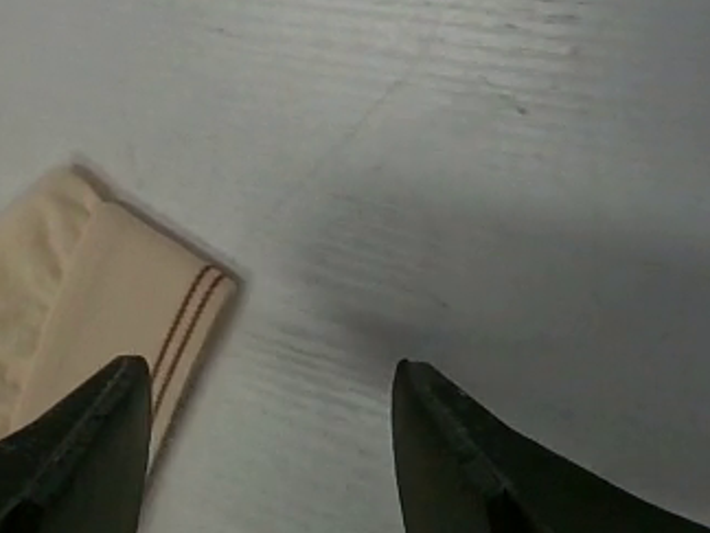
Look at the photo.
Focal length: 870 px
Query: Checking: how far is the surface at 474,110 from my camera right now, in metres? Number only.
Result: 0.158
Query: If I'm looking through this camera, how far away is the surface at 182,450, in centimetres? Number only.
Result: 19.5
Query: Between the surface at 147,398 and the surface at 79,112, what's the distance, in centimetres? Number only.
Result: 7.2
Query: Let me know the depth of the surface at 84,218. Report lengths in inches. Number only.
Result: 7.4
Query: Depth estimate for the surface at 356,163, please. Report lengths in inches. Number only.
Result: 6.6
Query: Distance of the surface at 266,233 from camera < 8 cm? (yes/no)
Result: no
